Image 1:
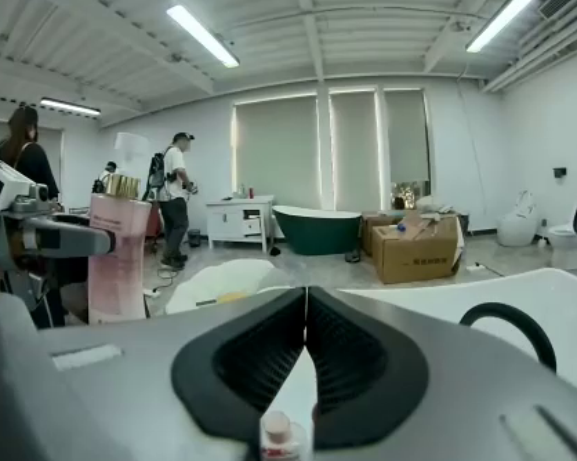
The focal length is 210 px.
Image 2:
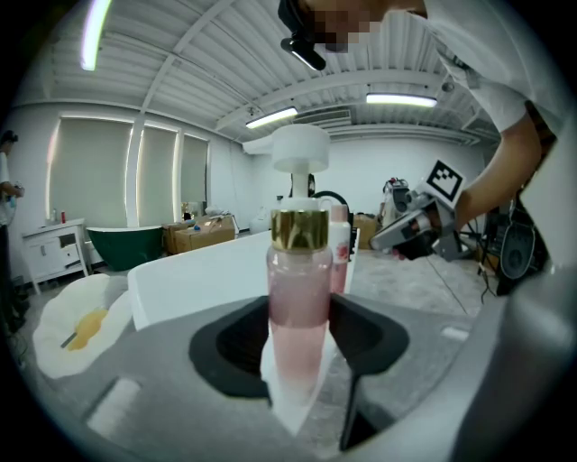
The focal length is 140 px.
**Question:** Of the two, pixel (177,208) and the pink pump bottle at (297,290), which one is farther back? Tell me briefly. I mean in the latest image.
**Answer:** Pixel (177,208), it's more distant.

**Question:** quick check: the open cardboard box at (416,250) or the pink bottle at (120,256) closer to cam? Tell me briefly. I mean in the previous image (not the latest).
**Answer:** Should be the pink bottle.

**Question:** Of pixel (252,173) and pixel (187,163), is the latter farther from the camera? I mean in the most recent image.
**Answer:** No

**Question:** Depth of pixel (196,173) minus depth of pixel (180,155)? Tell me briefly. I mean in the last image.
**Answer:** It's 0.44 metres deeper.

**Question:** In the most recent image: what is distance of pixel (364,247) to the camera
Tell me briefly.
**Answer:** The camera is 2.27 metres from pixel (364,247).

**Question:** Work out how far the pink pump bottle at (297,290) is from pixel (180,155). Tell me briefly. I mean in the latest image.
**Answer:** Just about 3.44 metres.

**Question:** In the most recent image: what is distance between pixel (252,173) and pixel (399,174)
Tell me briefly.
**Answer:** Approximately 4.01 metres.

